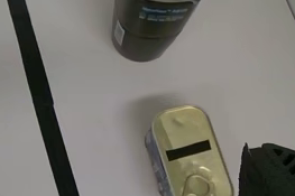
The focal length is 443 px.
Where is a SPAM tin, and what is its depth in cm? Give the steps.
Pixel: (186, 164)
Endpoints: (155, 171), (221, 151)
Size in the image = √((221 - 155)² + (171 - 151)²) = 69 px
Actual size ≈ 6.2 cm
Depth = focal length · actual size / size in the image = 443 · 6.2 / 69 = 39.8 cm
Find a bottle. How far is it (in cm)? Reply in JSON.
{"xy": [154, 1], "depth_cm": 36.0}
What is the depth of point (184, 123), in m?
0.41
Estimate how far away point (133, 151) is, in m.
0.44
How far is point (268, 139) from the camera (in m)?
0.47
